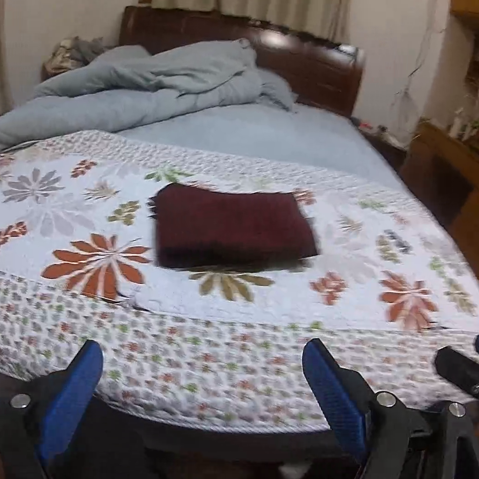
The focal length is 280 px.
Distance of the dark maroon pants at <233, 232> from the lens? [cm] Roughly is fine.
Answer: Approx. 48 cm
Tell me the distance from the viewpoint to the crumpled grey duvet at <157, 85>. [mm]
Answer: Approx. 1018 mm
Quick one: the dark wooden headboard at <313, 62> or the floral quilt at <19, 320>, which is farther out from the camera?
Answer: The dark wooden headboard
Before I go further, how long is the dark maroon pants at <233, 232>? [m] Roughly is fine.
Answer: Approx. 0.30 m
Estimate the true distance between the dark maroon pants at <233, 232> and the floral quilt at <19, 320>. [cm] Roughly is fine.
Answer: Approx. 38 cm
